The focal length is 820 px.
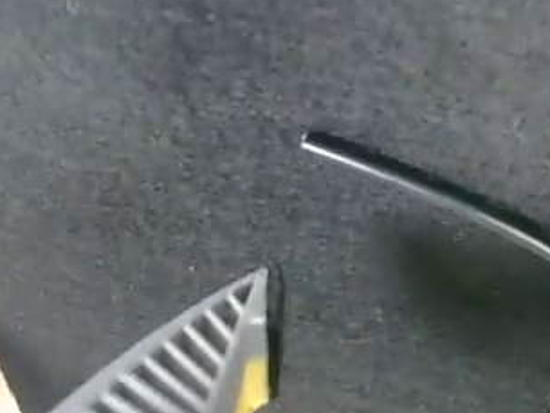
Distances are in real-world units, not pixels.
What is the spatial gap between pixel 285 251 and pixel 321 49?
1.83 inches

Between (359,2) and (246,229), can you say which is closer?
(359,2)

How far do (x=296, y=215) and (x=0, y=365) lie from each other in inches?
4.64

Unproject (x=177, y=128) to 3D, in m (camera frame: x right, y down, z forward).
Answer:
(-0.018, -0.014, 0.153)

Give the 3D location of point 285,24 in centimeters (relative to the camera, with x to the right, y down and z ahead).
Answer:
(0.2, -2.9, 13.1)

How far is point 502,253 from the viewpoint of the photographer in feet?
0.469

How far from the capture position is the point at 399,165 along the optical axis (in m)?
0.139

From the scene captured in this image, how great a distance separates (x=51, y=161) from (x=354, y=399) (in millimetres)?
83

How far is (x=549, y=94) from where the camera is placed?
0.397 ft

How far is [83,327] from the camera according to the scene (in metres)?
0.203

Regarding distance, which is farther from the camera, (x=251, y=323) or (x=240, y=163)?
(x=240, y=163)

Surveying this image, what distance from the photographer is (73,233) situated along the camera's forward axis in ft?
0.596

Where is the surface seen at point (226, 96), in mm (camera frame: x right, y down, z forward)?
(-9, -19, 144)

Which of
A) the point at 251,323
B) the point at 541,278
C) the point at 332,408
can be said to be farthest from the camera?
the point at 332,408

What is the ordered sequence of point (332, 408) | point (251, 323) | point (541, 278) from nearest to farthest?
1. point (251, 323)
2. point (541, 278)
3. point (332, 408)

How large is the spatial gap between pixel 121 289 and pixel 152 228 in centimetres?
2.3

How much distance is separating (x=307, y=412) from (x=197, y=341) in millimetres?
86

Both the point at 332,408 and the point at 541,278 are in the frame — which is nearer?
the point at 541,278

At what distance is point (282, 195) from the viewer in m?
0.154

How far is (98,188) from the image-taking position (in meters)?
0.170

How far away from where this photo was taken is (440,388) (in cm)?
17.0

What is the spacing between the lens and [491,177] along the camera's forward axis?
0.134 metres
